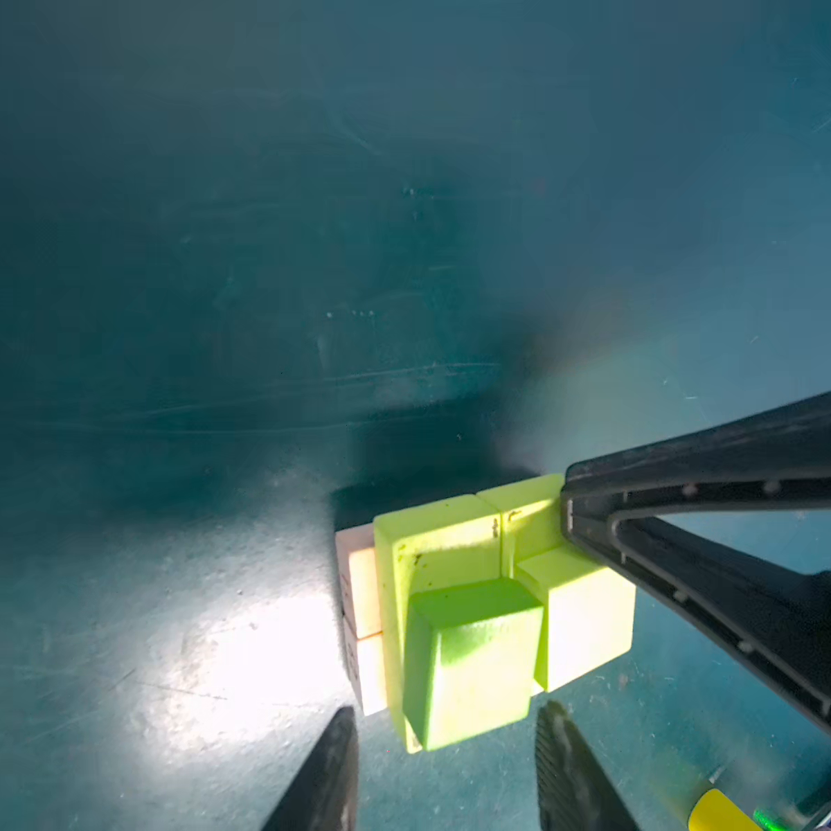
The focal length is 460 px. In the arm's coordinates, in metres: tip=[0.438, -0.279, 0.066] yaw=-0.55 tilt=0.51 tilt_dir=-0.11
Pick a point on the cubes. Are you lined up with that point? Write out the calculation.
Cubes: at (471, 659)
Going straight down, the gripper lands at: (408, 667)
Offset right in the image ≈ 0.013 m
Offset up in the image ≈ 0.002 m
Image right, in the arm's axes = (cos(yaw), sin(yaw)) = (cos(-0.55), sin(-0.55)) = (0.853, -0.523)
Image up, in the arm's axes = (-sin(yaw), cos(yaw)) = (0.523, 0.853)
Move = offset right * image right + offset up * image up = 0.013 * (0.853, -0.523) + 0.002 * (0.523, 0.853) = (0.012, -0.005) m
Goal = tip + move = (0.438, -0.279) + (0.012, -0.005) = (0.450, -0.284) m
Distance to move = sqrt(0.012^2 + (-0.005)^2) = 0.013 m
Lined up (within 0.02 m)? 0.013 < 0.02, so yes
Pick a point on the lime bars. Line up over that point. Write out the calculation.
Lime bars: at (439, 541)
Going straight down, the gripper lands at: (408, 667)
Offset right in the image ≈ 0.012 m
Offset up in the image ≈ 0.025 m
Image right, in the arm's axes = (cos(yaw), sin(yaw)) = (cos(-0.55), sin(-0.55)) = (0.853, -0.523)
Image up, in the arm's axes = (-sin(yaw), cos(yaw)) = (0.523, 0.853)
Move = offset right * image right + offset up * image up = 0.012 * (0.853, -0.523) + 0.025 * (0.523, 0.853) = (0.023, 0.015) m
Goal = tip + move = (0.438, -0.279) + (0.023, 0.015) = (0.461, -0.264) m
Distance to move = sqrt(0.023^2 + 0.015^2) = 0.027 m
Lined up to begin with (within 0.02 m)? 0.027 >= 0.02, so no
